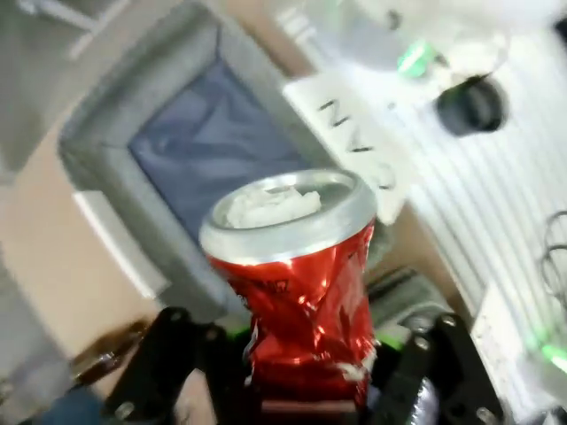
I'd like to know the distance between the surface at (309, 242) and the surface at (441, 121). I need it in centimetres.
45.3 centimetres
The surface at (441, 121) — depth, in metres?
0.440 metres
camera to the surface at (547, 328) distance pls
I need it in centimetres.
47.4 centimetres
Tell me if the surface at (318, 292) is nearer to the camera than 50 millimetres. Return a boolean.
false
